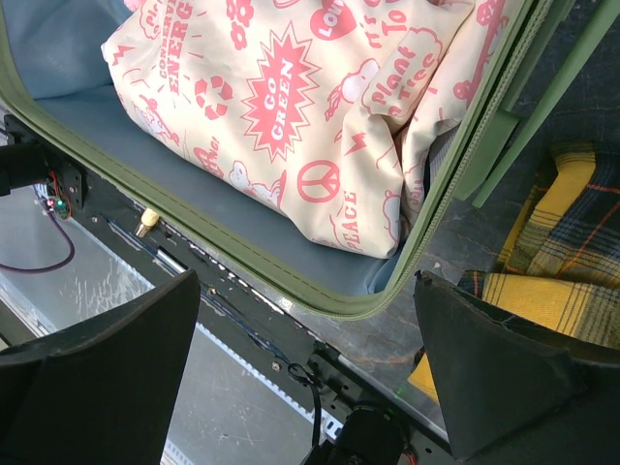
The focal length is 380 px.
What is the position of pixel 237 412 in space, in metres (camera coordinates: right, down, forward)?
(-0.105, 0.261, 0.550)

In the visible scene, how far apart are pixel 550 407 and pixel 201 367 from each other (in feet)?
1.834

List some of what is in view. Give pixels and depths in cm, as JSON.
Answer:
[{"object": "yellow plaid cloth", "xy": [572, 281], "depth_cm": 23.8}]

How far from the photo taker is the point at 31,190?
25.57 inches

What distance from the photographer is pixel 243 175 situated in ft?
0.919

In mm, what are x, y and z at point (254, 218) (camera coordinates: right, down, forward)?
(-43, -12, 290)

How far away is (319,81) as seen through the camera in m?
0.226

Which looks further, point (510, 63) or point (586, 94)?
point (586, 94)

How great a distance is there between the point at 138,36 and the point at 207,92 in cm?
9.0

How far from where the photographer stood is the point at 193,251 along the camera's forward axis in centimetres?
47.5

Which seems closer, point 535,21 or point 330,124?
point 535,21

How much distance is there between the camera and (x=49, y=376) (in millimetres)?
64

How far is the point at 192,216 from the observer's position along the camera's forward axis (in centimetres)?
27.8

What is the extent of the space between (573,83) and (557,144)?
40mm

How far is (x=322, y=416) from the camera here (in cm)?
45.0

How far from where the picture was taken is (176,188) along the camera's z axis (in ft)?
0.981

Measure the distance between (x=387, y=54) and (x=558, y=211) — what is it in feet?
0.441

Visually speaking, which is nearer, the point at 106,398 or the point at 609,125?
the point at 106,398
